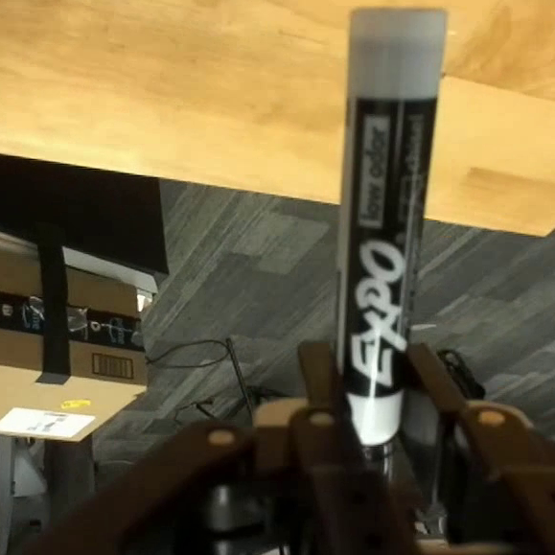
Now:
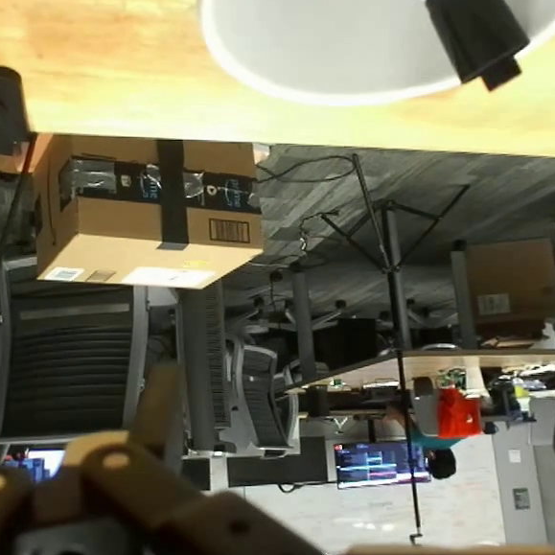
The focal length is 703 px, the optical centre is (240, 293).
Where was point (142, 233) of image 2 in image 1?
[21, 362]
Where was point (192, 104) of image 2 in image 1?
[104, 120]
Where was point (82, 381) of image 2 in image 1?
out of view
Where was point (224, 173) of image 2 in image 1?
[108, 311]
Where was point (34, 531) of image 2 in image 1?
on the gripper
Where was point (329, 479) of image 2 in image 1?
out of view
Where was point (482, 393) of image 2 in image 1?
out of view
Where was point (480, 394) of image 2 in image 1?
out of view
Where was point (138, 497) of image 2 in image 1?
on the gripper
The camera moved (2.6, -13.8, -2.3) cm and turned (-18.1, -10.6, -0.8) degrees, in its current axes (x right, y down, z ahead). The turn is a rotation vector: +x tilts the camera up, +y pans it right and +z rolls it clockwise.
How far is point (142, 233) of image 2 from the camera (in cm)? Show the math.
In image 1: (21, 362)
Lens distortion: small
Corrected for the turn = (21, 362) rotated by (18.1, 10.6, 0.8) degrees = (156, 136)
Disparity in y = 136 - 233 = -97 px
Pixels from centre = 136 - 293 = -157 px
Depth = (focal length * move down - pixels from centre * move ahead) / disparity = (703 * (-13.8) - (-157) * (-2.3)) / (-97) = (-9701.4 - 361.1) / (-97) = -10062.5 / (-97) = 103.7 cm
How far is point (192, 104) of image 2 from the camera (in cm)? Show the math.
In image 1: (104, 120)
Lens distortion: small
Corrected for the turn = (104, 120) rotated by (18.1, 10.6, 0.8) degrees = (231, -140)
Disparity in y = -140 - 104 = -244 px
Pixels from centre = -140 - 293 = -433 px
Depth = (focal length * move down - pixels from centre * move ahead) / disparity = (703 * (-13.8) - (-433) * (-2.3)) / (-244) = (-9701.4 - 995.9) / (-244) = -10697.3 / (-244) = 43.8 cm
